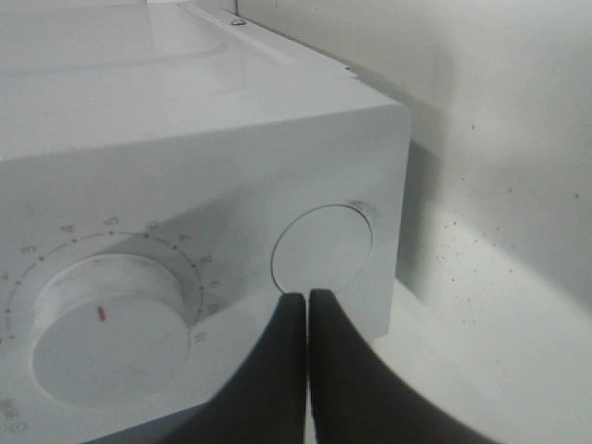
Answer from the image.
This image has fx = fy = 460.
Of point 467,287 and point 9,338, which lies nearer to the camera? Point 9,338
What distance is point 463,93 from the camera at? 137 mm
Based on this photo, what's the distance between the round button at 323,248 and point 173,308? 49 mm
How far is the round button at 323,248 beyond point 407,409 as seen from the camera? 73 mm
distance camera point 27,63 170 mm
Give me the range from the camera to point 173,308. 112 mm
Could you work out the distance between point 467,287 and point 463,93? 62 mm
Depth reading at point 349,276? 150 mm
